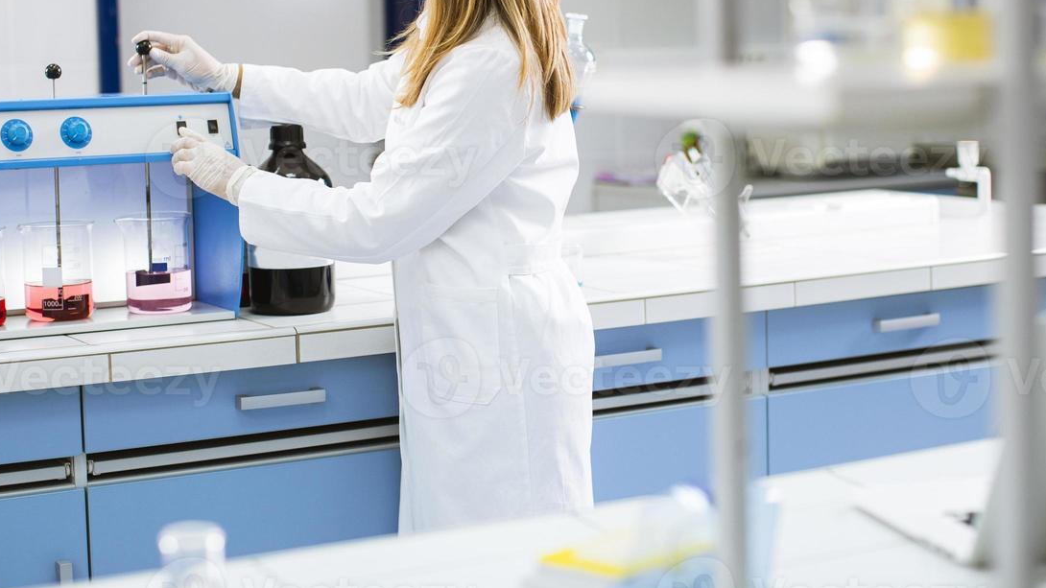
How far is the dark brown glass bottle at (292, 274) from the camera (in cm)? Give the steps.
Endpoints: (290, 124), (288, 316)
Actual size ≈ 31.2 cm
Apparent size = √((290 - 288)² + (316 - 124)²) = 192 px
Focal length ≈ 1430 px
Depth = focal length × actual size / apparent size = 1430 × 31.2 / 192 = 232.4 cm
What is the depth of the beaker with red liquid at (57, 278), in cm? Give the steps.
Endpoints: (56, 223), (56, 321)
Actual size ≈ 15.8 cm
Apparent size = 321 - 223 = 98 px
Depth = focal length × actual size / apparent size = 1430 × 15.8 / 98 = 230.6 cm
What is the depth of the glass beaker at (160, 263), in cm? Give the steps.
Endpoints: (155, 212), (155, 314)
Actual size ≈ 16.7 cm
Apparent size = 314 - 212 = 102 px
Depth = focal length × actual size / apparent size = 1430 × 16.7 / 102 = 234.1 cm
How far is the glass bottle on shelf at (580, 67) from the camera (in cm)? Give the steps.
Endpoints: (569, 13), (575, 122)
Actual size ≈ 21.6 cm
Apparent size = √((575 - 569)² + (122 - 13)²) = 109 px
Depth = focal length × actual size / apparent size = 1430 × 21.6 / 109 = 283.4 cm
